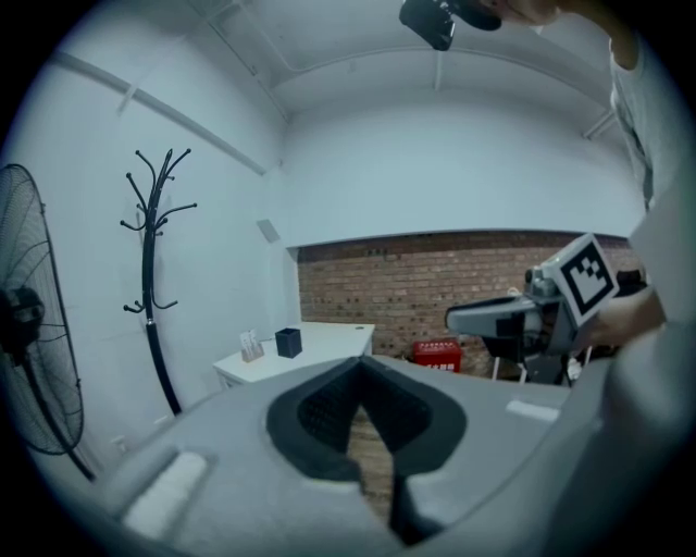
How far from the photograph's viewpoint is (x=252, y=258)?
1203 mm

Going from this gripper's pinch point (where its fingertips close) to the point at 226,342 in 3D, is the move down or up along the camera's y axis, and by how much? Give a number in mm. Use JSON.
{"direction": "down", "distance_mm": 400}

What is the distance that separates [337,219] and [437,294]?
0.998 m

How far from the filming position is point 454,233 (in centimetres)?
117.6

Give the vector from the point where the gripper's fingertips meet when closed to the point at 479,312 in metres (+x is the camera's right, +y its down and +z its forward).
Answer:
(0.133, -0.012, 0.045)

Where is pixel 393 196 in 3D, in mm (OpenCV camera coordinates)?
(303, -603, 1151)

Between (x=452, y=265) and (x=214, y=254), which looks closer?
(x=214, y=254)

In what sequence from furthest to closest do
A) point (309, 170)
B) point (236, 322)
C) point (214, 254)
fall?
point (309, 170) → point (236, 322) → point (214, 254)

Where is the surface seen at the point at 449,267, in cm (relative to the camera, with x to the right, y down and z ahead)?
(76.4, -6.8, 118.6)

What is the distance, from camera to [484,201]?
972 millimetres

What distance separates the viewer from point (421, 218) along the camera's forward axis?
1102 mm

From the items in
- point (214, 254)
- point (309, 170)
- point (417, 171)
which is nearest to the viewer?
point (214, 254)

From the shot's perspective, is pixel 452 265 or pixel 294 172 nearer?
pixel 452 265

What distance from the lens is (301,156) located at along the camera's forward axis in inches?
53.62

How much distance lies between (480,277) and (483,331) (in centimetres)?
130.5

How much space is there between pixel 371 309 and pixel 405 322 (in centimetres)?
29.7

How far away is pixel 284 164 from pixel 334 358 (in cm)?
178.9

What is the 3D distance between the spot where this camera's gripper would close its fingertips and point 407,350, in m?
1.361

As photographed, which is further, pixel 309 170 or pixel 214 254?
pixel 309 170

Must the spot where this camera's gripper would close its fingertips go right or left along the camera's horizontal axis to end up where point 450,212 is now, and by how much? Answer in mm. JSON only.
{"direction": "right", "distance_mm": 702}

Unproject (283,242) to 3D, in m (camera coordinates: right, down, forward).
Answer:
(-0.617, -0.297, 1.361)

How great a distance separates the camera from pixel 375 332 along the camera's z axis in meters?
1.331

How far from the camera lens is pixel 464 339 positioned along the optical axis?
44.78 inches

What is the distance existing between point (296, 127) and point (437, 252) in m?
1.971

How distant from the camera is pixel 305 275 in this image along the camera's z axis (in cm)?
151.1

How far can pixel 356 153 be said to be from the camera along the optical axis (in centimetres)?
122.2

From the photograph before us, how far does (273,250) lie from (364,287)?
34.23 inches
